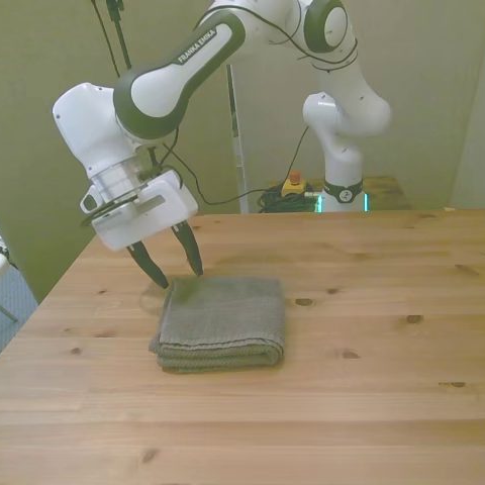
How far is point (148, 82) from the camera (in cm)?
55.5
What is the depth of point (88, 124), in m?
0.602
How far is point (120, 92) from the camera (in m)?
0.555
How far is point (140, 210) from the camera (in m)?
0.661
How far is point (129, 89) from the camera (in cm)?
55.0
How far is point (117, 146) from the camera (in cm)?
62.8
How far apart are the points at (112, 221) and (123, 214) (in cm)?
3.1
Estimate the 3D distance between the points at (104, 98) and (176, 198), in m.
0.195
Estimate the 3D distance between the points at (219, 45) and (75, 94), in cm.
23.0
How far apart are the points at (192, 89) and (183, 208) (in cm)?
18.0
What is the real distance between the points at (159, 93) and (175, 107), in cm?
2.8
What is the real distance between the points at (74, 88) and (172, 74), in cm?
15.5
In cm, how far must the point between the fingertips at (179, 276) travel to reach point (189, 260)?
5.5
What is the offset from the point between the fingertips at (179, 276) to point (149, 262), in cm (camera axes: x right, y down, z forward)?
-5.5, -2.5, 0.1
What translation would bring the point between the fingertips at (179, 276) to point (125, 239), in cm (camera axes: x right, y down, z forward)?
-8.7, -6.5, -2.3
